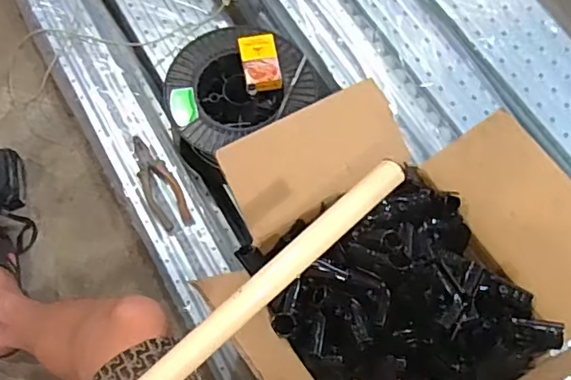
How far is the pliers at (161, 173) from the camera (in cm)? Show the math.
Edge pixels: (134, 135), (173, 232)
Real size across the view ≈ 16.3 cm
Apparent size = √((173 - 134)² + (232 - 135)²) = 105 px
Focal length ≈ 540 px
Depth = focal length · real size / apparent size = 540 · 16.3 / 105 = 83.8 cm
